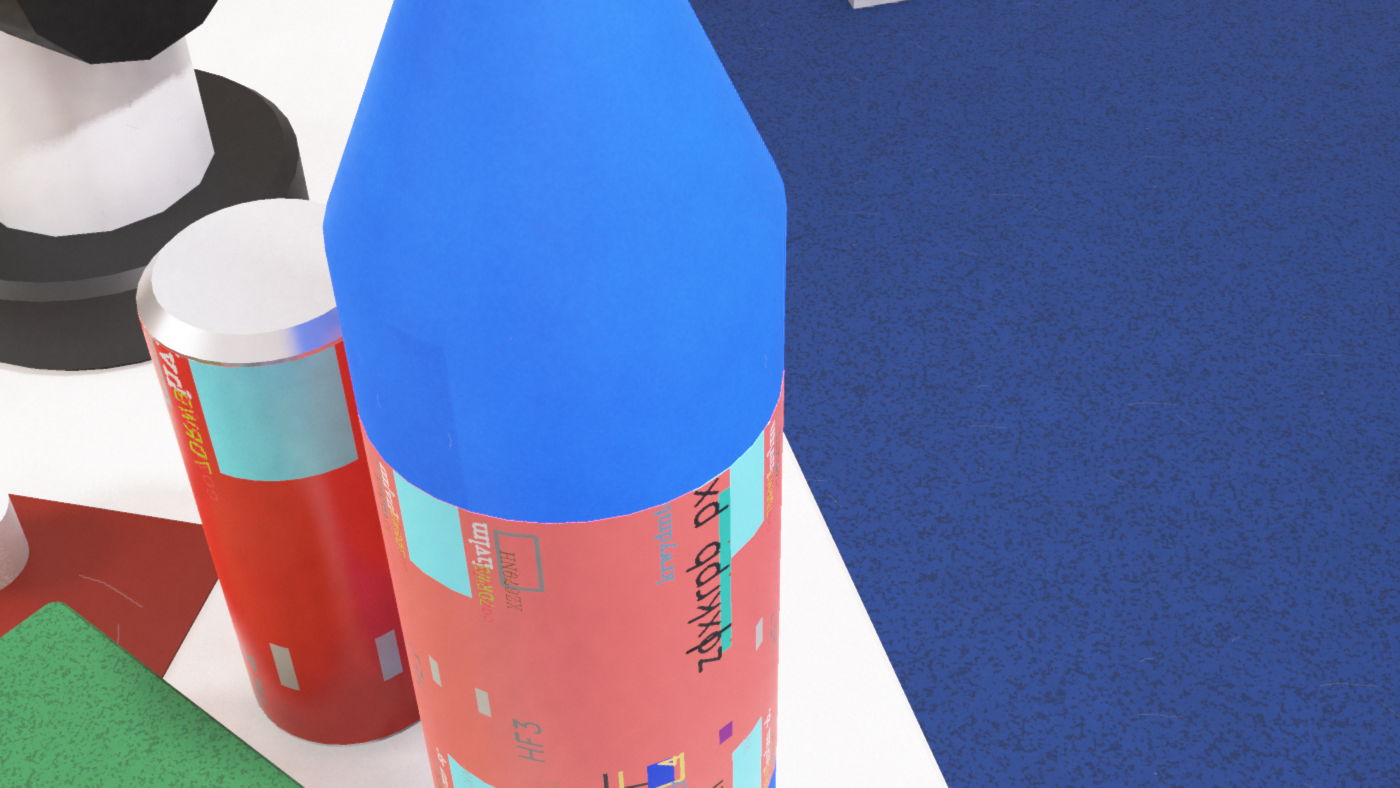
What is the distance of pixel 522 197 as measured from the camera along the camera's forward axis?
0.254 meters

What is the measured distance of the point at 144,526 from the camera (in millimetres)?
493

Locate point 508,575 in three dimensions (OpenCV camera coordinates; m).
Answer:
(-0.032, 0.031, 0.297)

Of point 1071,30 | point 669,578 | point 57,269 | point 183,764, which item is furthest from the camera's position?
point 1071,30

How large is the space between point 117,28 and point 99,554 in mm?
144

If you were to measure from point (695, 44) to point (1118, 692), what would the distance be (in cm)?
136.1

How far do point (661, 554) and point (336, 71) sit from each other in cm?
41.9

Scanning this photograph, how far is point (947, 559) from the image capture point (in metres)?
1.656

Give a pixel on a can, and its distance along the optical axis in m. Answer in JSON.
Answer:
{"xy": [280, 467], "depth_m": 0.367}

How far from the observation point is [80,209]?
0.531 metres

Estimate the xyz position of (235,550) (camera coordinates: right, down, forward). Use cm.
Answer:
(-10.3, 3.5, 39.0)

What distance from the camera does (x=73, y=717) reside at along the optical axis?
0.395 metres

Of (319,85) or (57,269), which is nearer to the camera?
(57,269)

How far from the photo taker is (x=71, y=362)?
0.536 m

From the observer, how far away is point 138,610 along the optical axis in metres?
0.471

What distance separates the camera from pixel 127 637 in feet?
1.522

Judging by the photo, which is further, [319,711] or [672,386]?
[319,711]

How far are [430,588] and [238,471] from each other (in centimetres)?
7.8
